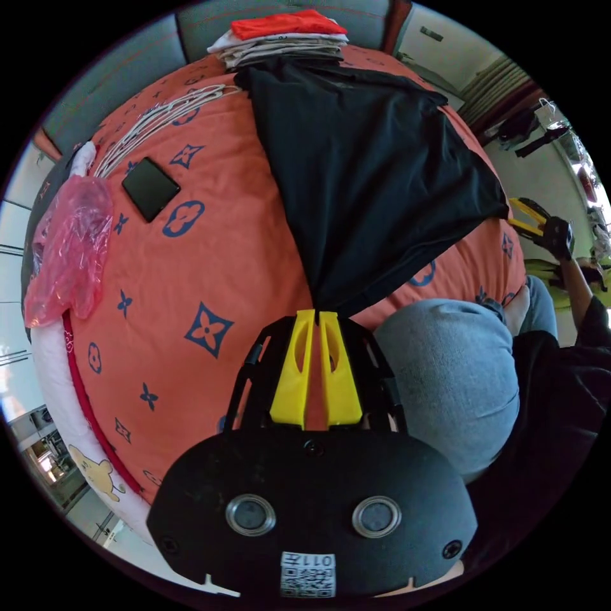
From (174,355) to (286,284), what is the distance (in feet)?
0.61

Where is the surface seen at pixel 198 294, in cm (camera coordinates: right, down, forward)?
(-14.4, -2.1, 20.6)

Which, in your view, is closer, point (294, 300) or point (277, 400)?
point (277, 400)

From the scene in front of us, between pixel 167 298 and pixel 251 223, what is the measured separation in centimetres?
15.6

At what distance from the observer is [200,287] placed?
0.675ft

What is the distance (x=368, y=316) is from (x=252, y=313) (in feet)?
0.48

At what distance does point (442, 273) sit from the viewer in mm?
246

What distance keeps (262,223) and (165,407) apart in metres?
0.32

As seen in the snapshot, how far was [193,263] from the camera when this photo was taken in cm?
20.5

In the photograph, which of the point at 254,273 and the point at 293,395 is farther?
the point at 254,273

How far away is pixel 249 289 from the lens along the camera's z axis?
0.21m

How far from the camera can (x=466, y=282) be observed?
251 mm

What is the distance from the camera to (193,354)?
0.672 feet

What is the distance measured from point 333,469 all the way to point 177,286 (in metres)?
0.26

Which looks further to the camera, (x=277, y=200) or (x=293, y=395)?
(x=277, y=200)

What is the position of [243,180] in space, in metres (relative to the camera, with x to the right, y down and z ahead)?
(-0.096, -0.189, 0.209)

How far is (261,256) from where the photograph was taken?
0.21 meters

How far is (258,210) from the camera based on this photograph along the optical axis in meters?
0.21

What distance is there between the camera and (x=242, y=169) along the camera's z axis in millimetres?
208

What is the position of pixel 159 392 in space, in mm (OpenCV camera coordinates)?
(-235, 129, 201)

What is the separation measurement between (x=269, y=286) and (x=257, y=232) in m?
0.07
